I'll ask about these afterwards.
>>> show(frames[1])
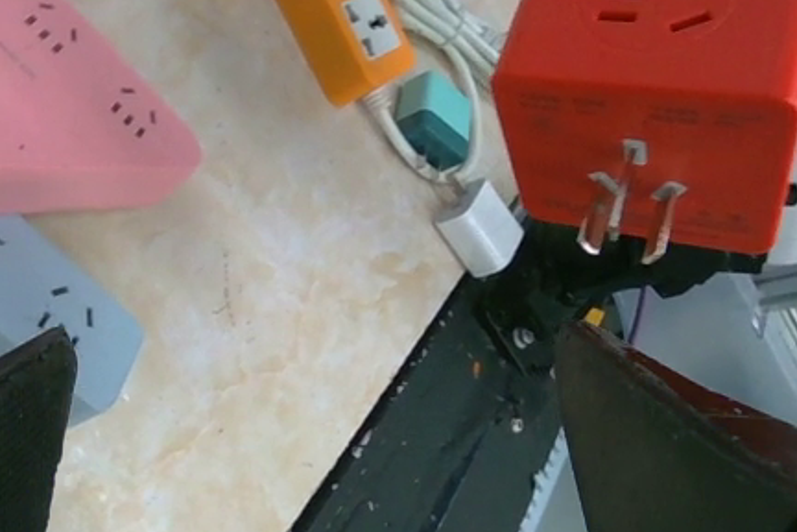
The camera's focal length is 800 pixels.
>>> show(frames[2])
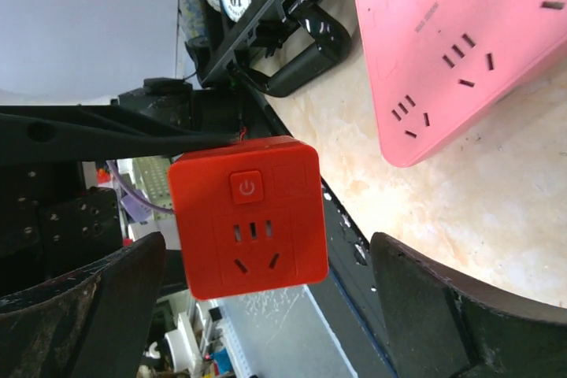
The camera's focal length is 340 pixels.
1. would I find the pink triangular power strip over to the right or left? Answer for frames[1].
left
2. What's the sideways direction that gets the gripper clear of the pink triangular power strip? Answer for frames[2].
left
